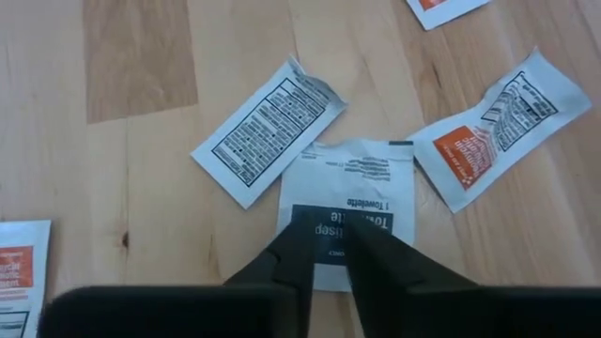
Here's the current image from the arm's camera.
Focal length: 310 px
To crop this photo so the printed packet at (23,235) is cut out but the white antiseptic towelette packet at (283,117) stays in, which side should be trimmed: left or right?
left
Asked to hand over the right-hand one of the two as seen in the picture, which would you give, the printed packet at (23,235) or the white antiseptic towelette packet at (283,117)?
the white antiseptic towelette packet
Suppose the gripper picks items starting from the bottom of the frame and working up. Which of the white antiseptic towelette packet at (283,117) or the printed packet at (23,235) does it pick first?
the printed packet
